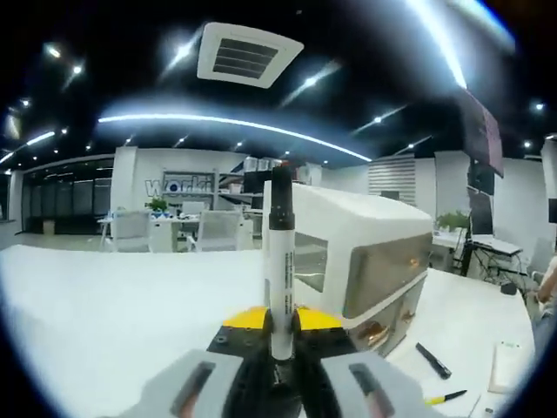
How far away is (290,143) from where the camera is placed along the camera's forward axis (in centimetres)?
458.0

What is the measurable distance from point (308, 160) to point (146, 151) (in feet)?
16.074

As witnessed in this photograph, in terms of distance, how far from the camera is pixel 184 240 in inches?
129.03

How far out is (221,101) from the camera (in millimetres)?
2554

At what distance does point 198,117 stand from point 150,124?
145.3cm

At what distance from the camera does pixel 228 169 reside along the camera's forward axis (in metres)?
4.986

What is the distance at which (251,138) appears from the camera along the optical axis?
4.309 meters

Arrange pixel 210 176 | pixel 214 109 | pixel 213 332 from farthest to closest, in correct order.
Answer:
pixel 210 176
pixel 214 109
pixel 213 332

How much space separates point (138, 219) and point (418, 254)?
7.020 ft

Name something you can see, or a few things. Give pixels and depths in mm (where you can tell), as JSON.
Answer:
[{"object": "marker", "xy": [279, 261], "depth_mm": 94}, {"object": "notepad", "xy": [506, 366]}, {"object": "yellow pen", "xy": [446, 398]}, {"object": "black pen", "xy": [432, 360]}, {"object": "white desk", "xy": [104, 305]}]

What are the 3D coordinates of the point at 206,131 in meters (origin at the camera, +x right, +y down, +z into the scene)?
(-1.789, -2.131, 3.716)

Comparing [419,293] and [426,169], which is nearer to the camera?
[419,293]

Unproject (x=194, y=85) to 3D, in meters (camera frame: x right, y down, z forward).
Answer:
(-1.335, -2.058, 1.991)

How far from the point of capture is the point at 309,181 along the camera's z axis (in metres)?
5.665

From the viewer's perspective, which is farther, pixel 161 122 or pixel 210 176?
pixel 210 176

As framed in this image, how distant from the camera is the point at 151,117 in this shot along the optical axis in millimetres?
2268

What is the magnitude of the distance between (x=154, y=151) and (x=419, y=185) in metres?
7.063

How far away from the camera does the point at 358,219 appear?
0.119 meters
